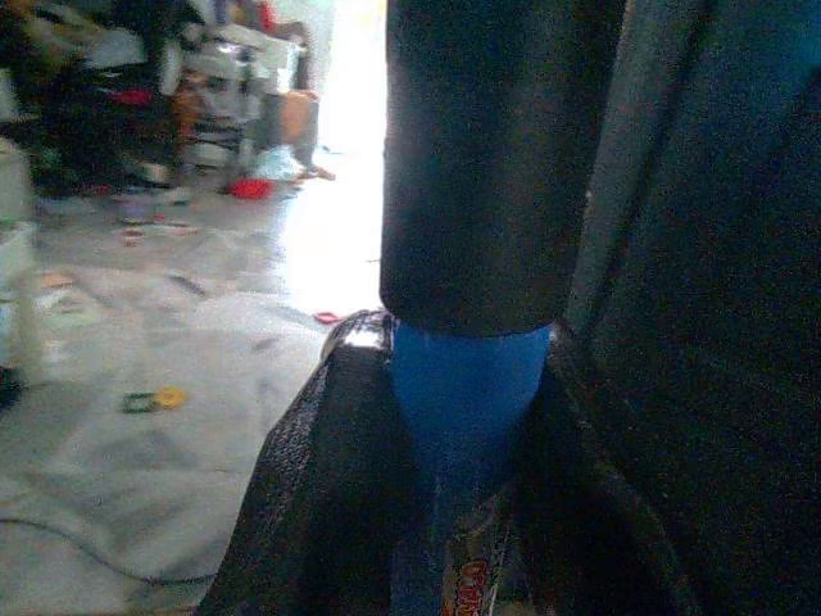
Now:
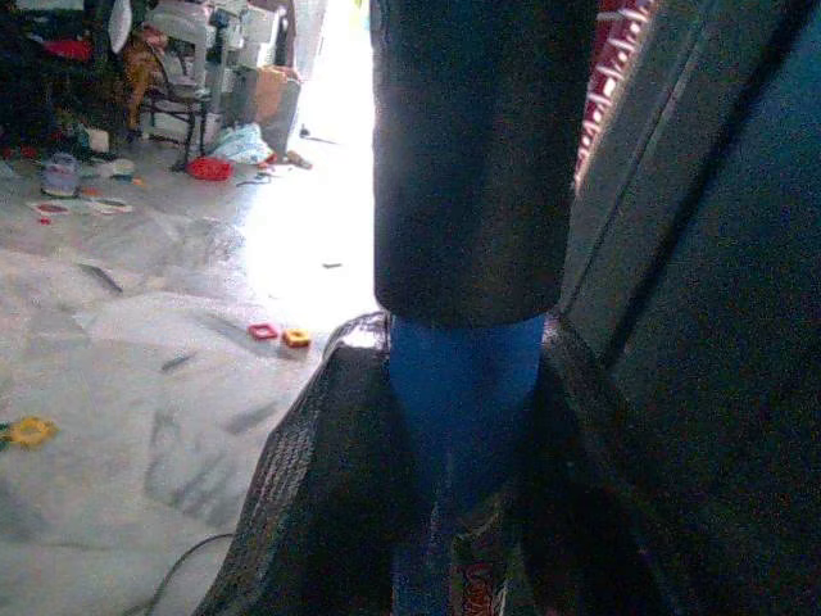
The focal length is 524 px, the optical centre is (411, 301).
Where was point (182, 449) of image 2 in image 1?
[284, 405]
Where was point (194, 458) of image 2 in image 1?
hidden
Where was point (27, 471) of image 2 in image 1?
[177, 424]
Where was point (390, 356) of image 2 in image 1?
on the gripper
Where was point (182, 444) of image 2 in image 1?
[283, 402]
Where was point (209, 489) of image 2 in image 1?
hidden
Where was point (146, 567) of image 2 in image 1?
hidden
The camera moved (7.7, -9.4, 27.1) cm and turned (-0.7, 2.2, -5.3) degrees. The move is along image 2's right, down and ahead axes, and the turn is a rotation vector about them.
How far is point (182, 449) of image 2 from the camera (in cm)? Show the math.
Same point in image 1: (284, 405)
Lens distortion: small
Without the rotation = (284, 405) rotated by (0.7, -2.2, 5.3) degrees = (254, 386)
Parallax in x = 254 − 182 = 72 px
Pixels from centre = 254 − 411 = -157 px
Depth = (focal length × move right − pixels from centre × move ahead) ÷ parallax = (524 × 7.7 − (-157) × 27.1) ÷ 72 = (4034.8 − (-4254.7)) ÷ 72 = 8289.5 ÷ 72 = 115.1 cm
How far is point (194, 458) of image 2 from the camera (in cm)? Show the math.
Same point in image 1: hidden, so can't triangulate
Depth ≈ 113.2 cm
